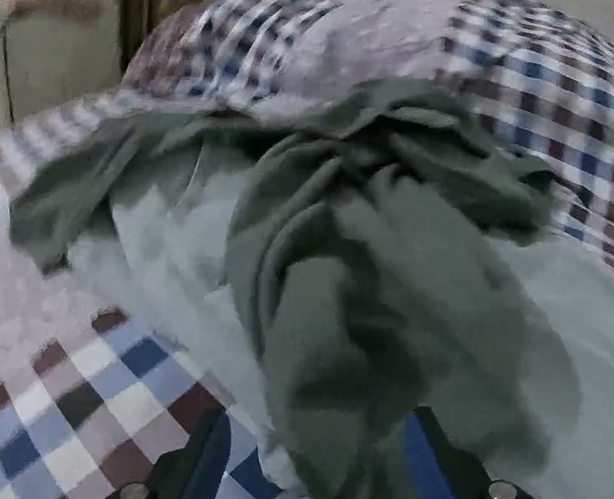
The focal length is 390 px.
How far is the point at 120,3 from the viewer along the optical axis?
89.2 cm

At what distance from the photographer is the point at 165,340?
20.2 centimetres

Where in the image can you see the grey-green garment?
(391,319)

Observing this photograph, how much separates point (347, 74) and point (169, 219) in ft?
1.17

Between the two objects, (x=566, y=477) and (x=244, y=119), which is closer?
(x=566, y=477)

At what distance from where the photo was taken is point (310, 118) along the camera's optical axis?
0.28 m

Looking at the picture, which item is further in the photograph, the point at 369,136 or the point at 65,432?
the point at 369,136

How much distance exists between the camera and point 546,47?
388 millimetres

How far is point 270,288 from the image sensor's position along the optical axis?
0.523 ft

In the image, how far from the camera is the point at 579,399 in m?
0.17

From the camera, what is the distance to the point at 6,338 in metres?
0.19

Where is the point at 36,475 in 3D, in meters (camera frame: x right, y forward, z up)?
(-0.129, 0.128, -0.098)

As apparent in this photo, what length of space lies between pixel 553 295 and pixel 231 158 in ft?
0.83

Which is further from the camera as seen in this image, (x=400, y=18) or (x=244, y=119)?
(x=400, y=18)

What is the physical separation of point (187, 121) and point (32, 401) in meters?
0.23

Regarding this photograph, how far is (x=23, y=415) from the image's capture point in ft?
0.50

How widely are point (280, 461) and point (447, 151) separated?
0.802 ft

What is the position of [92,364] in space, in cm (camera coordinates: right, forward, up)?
(-11.8, 18.4, -5.8)
